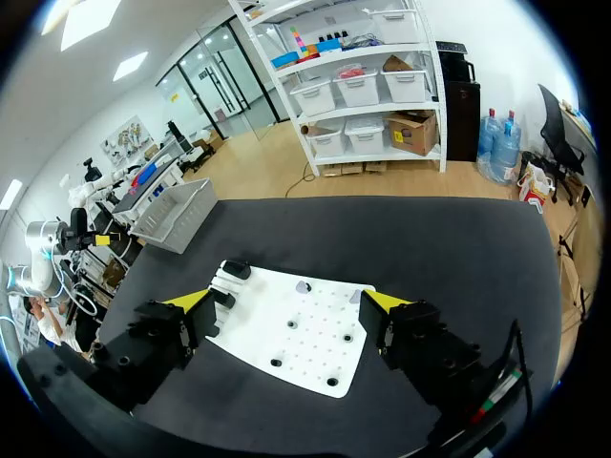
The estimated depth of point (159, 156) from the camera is 3.7 meters.
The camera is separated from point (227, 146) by 3.7 meters.
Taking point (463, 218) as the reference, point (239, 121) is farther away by 3.5 meters.
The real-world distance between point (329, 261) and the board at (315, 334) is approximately 0.1 meters.
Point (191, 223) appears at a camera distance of 0.5 meters.
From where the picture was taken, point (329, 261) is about 0.3 meters away.
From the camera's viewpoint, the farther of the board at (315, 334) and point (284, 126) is point (284, 126).
